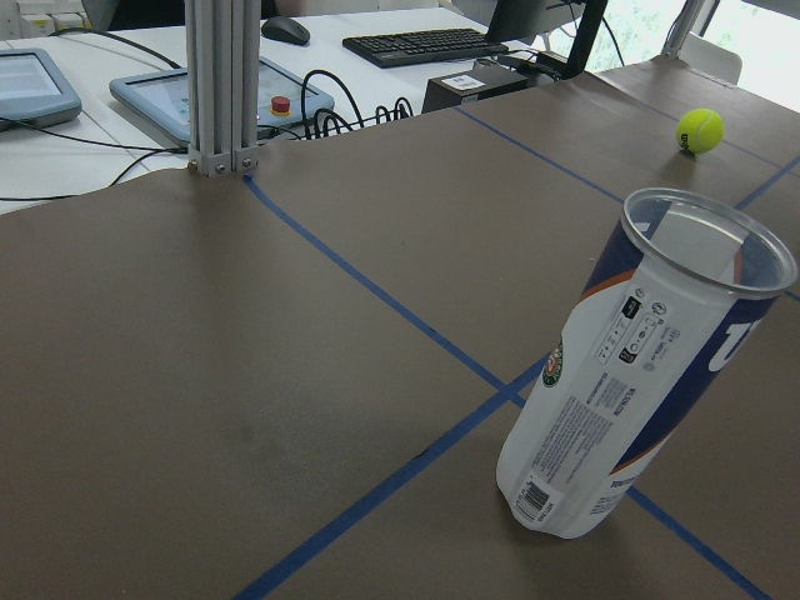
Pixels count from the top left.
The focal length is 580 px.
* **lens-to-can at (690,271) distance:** 23 cm.
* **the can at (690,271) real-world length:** 21 cm.
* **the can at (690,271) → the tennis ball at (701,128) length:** 77 cm.
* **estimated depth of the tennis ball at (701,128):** 87 cm.
